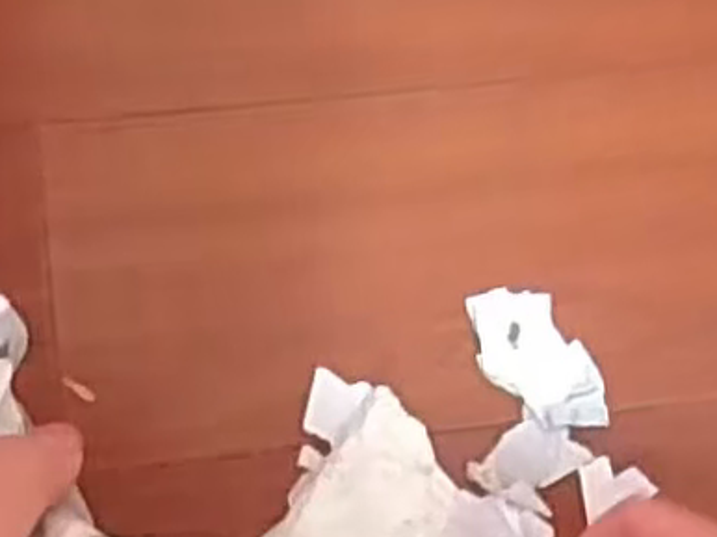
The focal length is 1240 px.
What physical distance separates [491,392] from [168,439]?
0.390ft

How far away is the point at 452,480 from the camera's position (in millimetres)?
449

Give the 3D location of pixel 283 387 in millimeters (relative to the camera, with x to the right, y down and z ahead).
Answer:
(-28, 44, 456)

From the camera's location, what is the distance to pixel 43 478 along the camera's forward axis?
0.26m

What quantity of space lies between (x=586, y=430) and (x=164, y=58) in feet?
0.70

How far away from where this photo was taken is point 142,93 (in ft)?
1.55

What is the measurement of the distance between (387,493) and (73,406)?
11.6 cm

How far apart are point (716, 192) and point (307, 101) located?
0.16m

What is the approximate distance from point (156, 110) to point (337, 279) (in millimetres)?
93

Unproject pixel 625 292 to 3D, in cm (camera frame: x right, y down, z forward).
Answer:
(10.2, 0.9, 47.5)

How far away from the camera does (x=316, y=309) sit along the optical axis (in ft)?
1.53

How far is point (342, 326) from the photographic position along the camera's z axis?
1.522ft

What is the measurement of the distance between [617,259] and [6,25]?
0.25 meters

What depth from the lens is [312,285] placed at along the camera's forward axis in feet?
1.53

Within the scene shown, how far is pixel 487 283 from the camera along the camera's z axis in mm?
469

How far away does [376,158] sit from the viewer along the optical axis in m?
0.48

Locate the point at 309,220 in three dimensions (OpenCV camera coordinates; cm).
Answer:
(-1.9, -1.8, 47.3)

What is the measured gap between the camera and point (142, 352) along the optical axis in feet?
1.48
